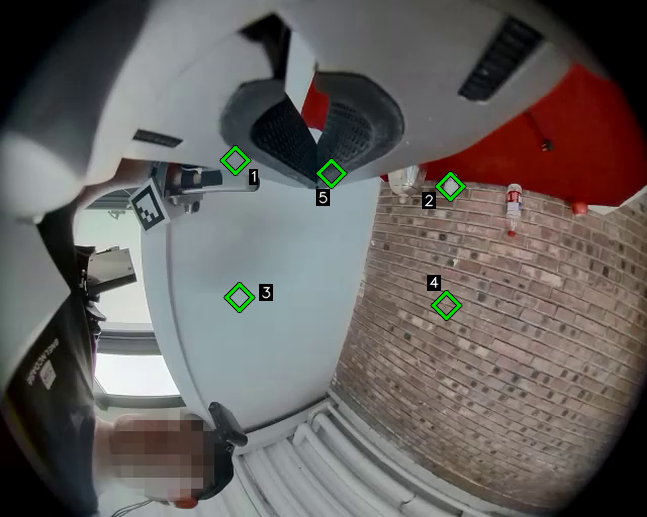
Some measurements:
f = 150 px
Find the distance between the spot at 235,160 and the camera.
About 5.3 centimetres
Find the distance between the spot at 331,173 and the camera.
About 7.2 centimetres
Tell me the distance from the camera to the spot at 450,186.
About 51.5 centimetres
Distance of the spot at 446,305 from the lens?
About 60.6 centimetres
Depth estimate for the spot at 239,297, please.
About 60.6 centimetres
